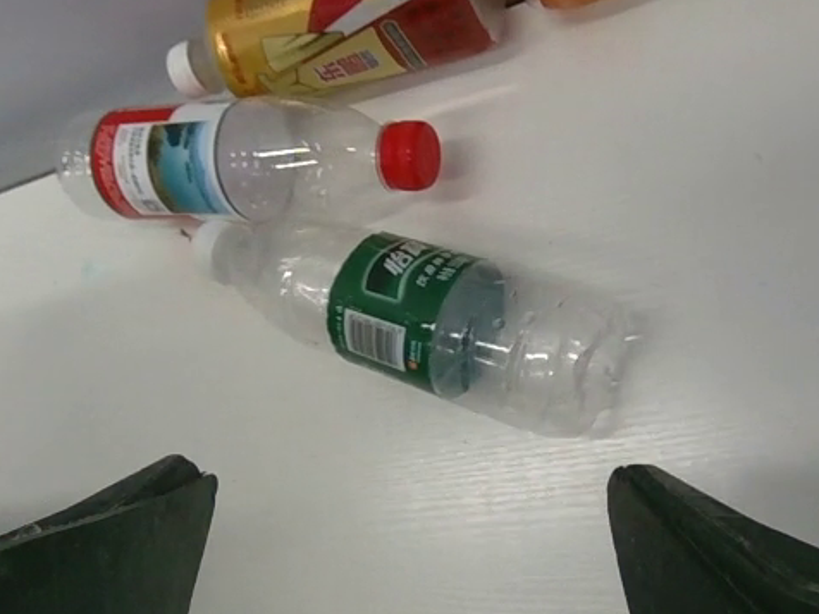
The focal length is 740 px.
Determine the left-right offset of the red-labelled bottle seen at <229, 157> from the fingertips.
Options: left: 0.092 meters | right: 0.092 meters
left: 0.092 meters
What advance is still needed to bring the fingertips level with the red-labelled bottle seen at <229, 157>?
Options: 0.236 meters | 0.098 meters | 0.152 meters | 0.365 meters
0.236 meters
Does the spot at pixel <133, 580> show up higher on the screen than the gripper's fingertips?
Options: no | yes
no
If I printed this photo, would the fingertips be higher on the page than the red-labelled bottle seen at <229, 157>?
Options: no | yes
no
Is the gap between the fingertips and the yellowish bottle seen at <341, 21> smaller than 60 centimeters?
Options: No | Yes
Yes
